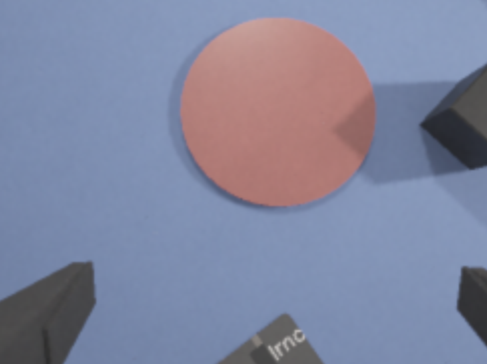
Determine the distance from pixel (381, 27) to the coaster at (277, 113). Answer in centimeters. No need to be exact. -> 8
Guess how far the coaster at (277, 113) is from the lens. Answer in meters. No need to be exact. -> 0.23
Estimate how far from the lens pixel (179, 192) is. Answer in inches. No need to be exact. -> 9
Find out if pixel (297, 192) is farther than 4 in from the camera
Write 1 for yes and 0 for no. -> 1
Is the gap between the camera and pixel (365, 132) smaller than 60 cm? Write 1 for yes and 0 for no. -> 1
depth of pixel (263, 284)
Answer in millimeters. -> 228
